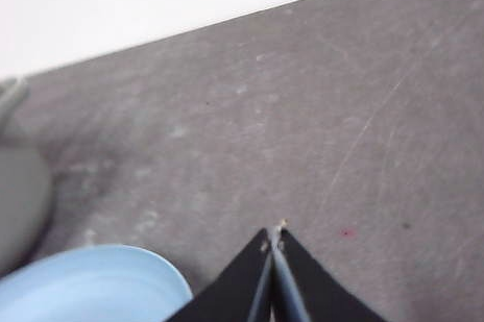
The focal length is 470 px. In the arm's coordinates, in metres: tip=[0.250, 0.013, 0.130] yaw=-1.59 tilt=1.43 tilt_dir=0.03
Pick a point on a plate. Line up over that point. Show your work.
Plate: pixel (46, 314)
Going straight down, the gripper lands: below the image
Offset right in the image ≈ -0.186 m
Offset up in the image ≈ 0.110 m
Image right, in the arm's axes = (cos(yaw), sin(yaw)) = (cos(-1.59), sin(-1.59)) = (-0.019, -1.000)
Image up, in the arm's axes = (-sin(yaw), cos(yaw)) = (1.000, -0.019)
Move = offset right · image right + offset up · image up = -0.186 · (-0.019, -1.000) + 0.110 · (1.000, -0.019) = (0.114, 0.184) m
Goal = tip + move = (0.250, 0.013) + (0.114, 0.184) = (0.364, 0.197) m
Length of the move = √(0.114² + 0.184²) = 0.216 m
Lined up before the move (within 0.02 m)? 0.216 ≥ 0.02, so no
